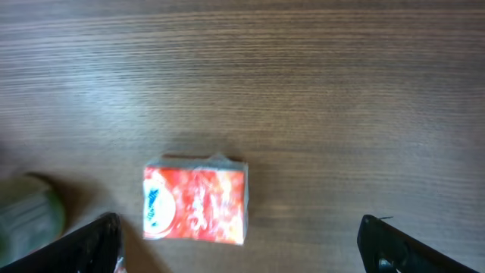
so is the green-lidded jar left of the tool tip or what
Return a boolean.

True

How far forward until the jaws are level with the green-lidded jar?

Around 6.0 cm

